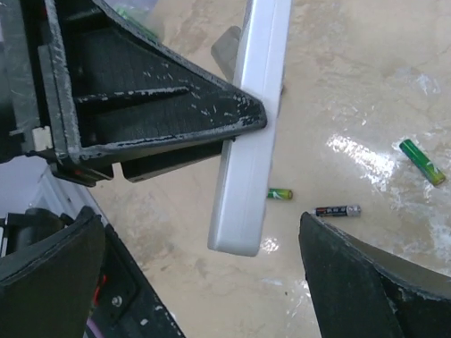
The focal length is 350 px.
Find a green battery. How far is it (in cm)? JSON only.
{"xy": [435, 176], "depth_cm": 27.0}
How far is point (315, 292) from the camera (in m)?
0.126
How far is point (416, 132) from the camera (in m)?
0.294
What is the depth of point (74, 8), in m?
0.147
